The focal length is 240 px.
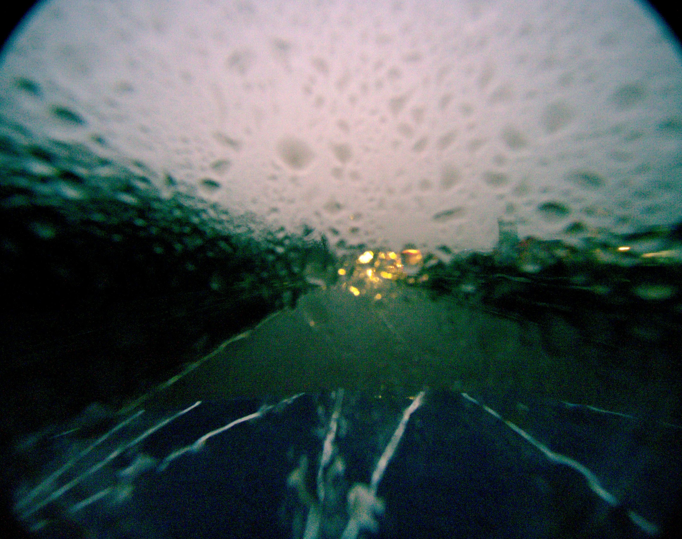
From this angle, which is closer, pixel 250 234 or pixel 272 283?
pixel 272 283

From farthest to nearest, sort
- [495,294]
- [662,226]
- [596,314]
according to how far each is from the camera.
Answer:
1. [662,226]
2. [495,294]
3. [596,314]

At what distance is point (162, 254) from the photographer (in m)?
34.6

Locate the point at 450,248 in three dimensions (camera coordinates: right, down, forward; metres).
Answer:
(1.39, -0.31, 3.09)

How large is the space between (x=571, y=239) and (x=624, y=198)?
7306 centimetres

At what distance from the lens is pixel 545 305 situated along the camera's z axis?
6.97 metres

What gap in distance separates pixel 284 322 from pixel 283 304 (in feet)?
15.2

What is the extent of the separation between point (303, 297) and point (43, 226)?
78.0 ft

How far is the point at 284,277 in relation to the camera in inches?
2158

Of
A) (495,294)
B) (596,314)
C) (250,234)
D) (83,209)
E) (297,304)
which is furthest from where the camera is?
(250,234)

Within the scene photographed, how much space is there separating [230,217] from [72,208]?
35802 mm

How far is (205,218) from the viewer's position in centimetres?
4826

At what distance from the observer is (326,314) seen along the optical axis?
30.1 ft

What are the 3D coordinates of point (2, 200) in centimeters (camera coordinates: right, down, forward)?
(-2825, -591, 1993)

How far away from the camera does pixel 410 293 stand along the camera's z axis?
51.8 feet

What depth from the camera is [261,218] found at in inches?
2546

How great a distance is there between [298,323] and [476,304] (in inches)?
295

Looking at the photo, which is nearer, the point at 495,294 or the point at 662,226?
the point at 495,294

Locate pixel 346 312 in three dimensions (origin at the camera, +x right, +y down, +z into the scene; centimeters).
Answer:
(14, 159, 948)

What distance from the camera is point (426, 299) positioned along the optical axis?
1288 cm

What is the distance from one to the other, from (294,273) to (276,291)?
5009 cm

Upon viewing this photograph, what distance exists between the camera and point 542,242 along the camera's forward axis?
60.2m

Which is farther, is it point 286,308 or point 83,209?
point 83,209
